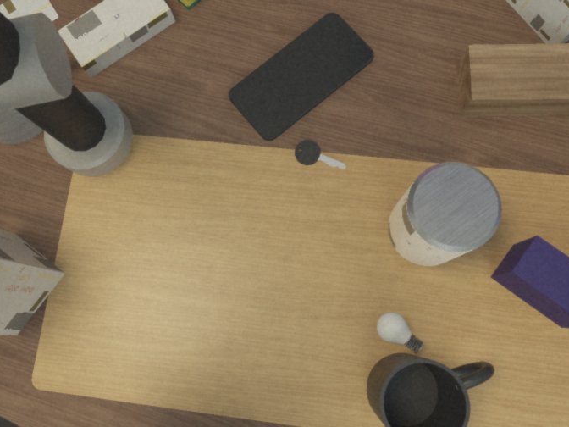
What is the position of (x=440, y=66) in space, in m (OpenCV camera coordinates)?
(0.165, -0.155, 0.571)

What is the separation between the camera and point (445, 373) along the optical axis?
436mm

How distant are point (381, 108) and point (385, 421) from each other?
309 millimetres

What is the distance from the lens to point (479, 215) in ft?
1.396

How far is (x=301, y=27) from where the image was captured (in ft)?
1.924

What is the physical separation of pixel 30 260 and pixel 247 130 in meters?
0.248

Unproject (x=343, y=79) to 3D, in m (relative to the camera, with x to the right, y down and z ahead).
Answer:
(0.062, -0.141, 0.563)

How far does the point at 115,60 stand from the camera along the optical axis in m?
0.585

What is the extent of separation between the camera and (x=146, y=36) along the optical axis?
582 mm

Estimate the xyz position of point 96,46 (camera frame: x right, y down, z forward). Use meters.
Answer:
(-0.199, -0.177, 0.563)

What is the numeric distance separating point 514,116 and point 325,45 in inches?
8.18

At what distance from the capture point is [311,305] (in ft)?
1.722

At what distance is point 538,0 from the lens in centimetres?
54.2

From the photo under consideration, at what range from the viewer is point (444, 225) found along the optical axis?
0.425m

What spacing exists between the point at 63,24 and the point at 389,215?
1.382 feet

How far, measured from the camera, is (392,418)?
49.7 cm

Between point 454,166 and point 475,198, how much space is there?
0.030 meters

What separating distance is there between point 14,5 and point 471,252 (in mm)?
570
